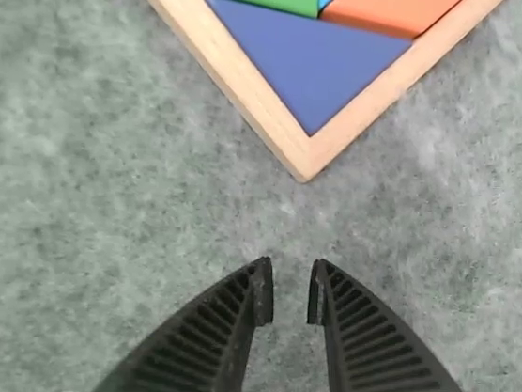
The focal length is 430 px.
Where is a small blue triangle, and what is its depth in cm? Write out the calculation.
Position in the image: (317, 63)
Edges: (287, 107), (308, 18)
Size in pixels = √((308 - 287)² + (107 - 18)²) = 91 px
Real size ≈ 2.7 cm
Depth = focal length × real size / size in pixels = 430 × 2.7 / 91 = 12.8 cm
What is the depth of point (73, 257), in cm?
11.5
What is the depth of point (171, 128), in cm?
12.3
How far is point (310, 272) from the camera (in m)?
0.141
